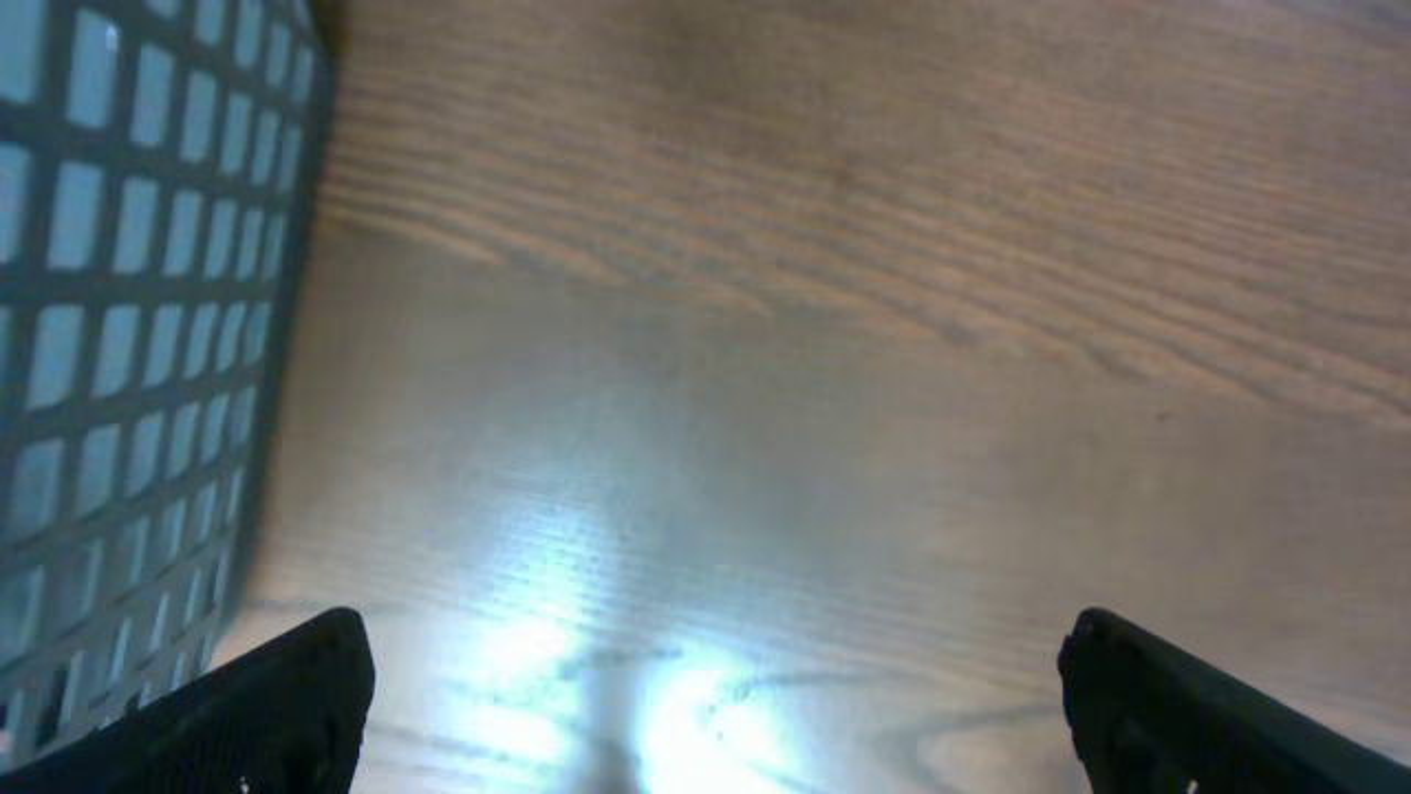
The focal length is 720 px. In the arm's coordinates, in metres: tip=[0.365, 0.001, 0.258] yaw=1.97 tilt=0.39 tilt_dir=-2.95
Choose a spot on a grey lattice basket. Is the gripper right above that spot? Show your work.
Grey lattice basket: at (164, 91)
Spot straight below the gripper: (661, 422)
Error right in the image ≈ -0.151 m
Error up in the image ≈ 0.114 m
Image right, in the arm's axes = (cos(yaw), sin(yaw)) = (cos(1.97), sin(1.97)) = (-0.389, 0.921)
Image up, in the arm's axes = (-sin(yaw), cos(yaw)) = (-0.921, -0.389)
Move = error right · image right + error up · image up = -0.151 · (-0.389, 0.921) + 0.114 · (-0.921, -0.389) = (-0.046, -0.183) m
New position = tip + move = (0.365, 0.001) + (-0.046, -0.183) = (0.319, -0.182) m
Length of the move = √((-0.046)² + (-0.183)²) = 0.189 m
Lined up (within 0.02 m)? 0.189 ≥ 0.02, so no
